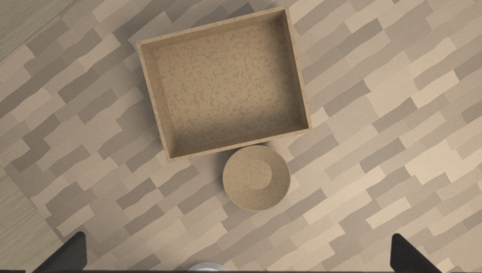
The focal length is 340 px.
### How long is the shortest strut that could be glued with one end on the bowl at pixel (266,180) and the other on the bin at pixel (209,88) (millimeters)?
7

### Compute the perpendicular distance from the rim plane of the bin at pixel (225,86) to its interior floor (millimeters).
55

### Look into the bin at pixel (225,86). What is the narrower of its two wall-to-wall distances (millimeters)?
145

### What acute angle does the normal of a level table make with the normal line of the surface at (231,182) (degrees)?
44

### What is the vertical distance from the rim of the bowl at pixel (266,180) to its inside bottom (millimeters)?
23

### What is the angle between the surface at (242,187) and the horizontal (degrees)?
42

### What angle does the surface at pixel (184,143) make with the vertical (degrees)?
90

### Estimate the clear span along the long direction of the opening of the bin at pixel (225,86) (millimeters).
179

